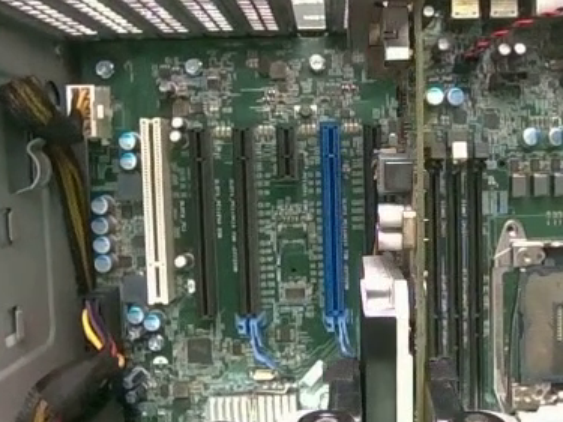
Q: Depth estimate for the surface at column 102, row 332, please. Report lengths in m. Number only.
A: 0.258
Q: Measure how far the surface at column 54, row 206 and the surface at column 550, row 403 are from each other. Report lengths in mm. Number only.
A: 250
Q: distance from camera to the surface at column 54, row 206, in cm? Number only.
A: 27.7
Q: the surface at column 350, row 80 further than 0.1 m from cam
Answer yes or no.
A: Yes.
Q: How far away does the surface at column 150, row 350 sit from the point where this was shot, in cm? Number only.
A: 29.7
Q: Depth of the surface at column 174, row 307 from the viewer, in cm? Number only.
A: 29.3
